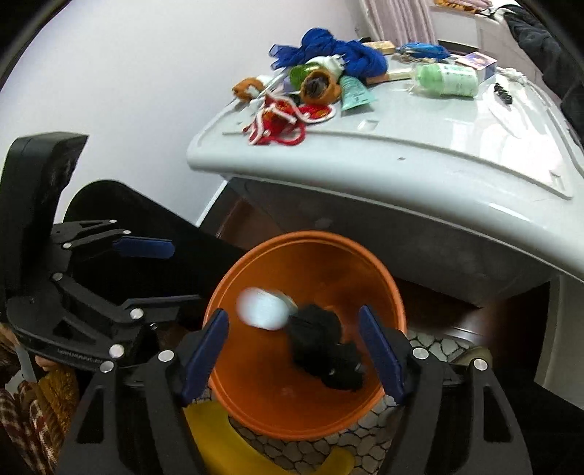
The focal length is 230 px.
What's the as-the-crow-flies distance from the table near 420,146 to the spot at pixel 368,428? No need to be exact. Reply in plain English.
Estimated: 470mm.

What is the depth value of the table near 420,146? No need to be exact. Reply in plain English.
The camera is 167mm from the table near 420,146.

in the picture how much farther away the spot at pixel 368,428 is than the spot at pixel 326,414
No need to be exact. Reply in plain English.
I'd say 130mm.

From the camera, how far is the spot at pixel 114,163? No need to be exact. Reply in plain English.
It's about 397mm away.

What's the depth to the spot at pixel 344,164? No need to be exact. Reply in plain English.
I'd say 185mm.

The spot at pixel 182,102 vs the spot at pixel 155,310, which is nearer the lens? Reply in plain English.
the spot at pixel 155,310

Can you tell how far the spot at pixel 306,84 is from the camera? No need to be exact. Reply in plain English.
The camera is 226mm from the spot at pixel 306,84.

